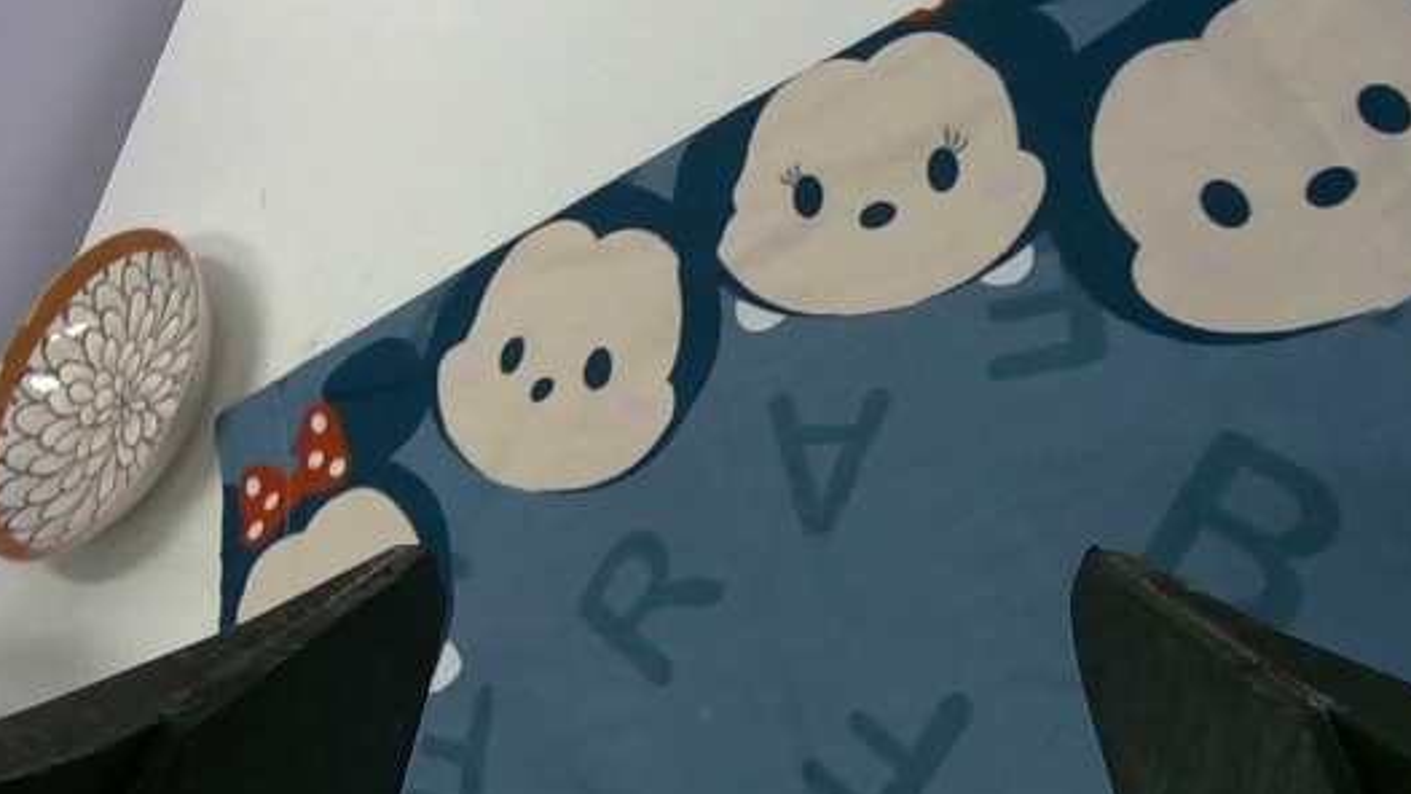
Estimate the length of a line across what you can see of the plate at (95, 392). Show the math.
True size ≈ 20.2 cm
Edge pixels: (0, 556), (182, 246)
Size in pixels = √((182 - 0)² + (556 - 246)²) = 359 px
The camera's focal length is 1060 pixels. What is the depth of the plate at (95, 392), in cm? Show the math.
Distance = focal length × true size / size in pixels = 1060 × 20.2 / 359 = 59.6 cm
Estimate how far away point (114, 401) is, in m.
0.636
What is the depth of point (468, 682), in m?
0.439
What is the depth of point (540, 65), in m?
0.560
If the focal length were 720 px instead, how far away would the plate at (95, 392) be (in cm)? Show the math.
Distance = focal length × true size / size in pixels = 720 × 20.2 / 359 = 40.5 cm
